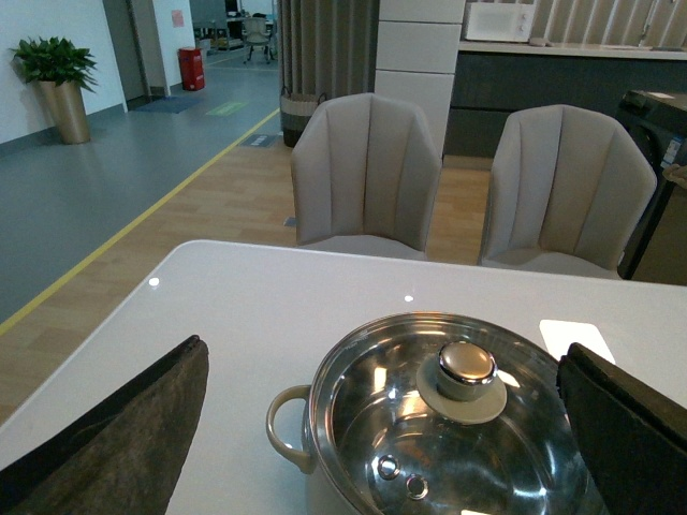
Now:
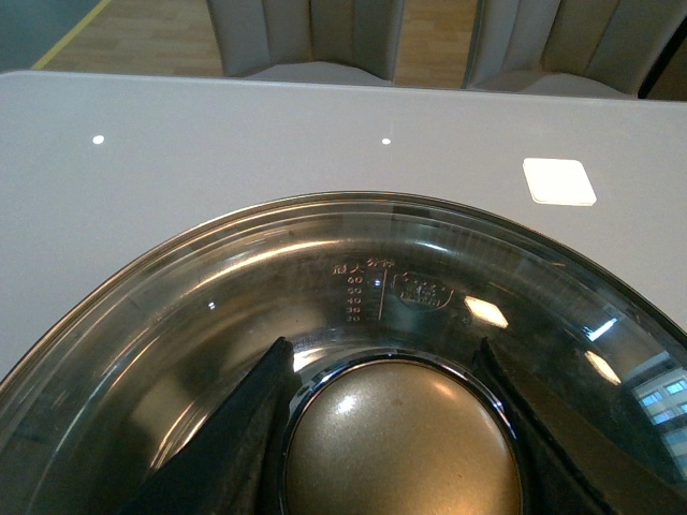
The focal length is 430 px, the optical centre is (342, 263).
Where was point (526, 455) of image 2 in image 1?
on the gripper
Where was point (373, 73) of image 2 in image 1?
[409, 245]
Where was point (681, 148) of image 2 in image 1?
[623, 309]
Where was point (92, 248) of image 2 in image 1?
[261, 345]
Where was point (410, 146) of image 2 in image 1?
[447, 299]
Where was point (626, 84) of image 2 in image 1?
[606, 262]
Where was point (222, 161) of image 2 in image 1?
[331, 301]
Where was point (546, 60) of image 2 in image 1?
[543, 242]
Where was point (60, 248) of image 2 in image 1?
[242, 344]
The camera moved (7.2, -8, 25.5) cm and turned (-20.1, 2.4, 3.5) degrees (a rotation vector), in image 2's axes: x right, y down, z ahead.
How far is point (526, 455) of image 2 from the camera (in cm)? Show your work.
Match in image 1: it moves with the camera, so can't triangulate
Estimated depth ≈ 7.3 cm
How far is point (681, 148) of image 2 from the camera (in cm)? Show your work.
Match in image 1: (623, 309)
Lens distortion: small
Without the rotation = (623, 309) rotated by (20.1, -2.4, -3.5) degrees = (604, 140)
Disparity in x = 604 - 681 = -77 px
Pixels from centre = 604 - 342 = 262 px
Depth = (focal length * move right - pixels from centre * move ahead) / disparity = (430 * 7.2 - 262 * 25.5) / (-77) = (3096 - 6681) / (-77) = -3585 / (-77) = 46.6 cm
